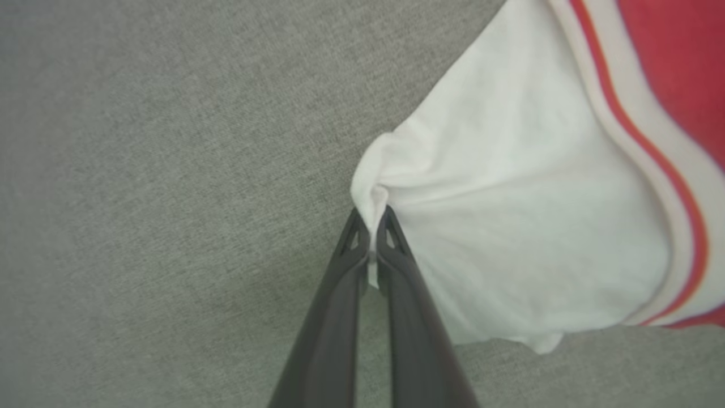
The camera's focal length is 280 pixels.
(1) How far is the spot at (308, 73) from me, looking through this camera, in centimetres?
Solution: It's roughly 10.5cm from the lens.
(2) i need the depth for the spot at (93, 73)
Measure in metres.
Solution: 0.116m.
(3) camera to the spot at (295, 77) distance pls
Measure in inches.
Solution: The camera is 4.2in from the spot at (295, 77).
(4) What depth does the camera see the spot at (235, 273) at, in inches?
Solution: It's roughly 4.6in from the lens.
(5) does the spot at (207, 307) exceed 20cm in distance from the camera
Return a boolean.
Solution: False
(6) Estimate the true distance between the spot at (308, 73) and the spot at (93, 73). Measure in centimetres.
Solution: That's roughly 9.9cm.
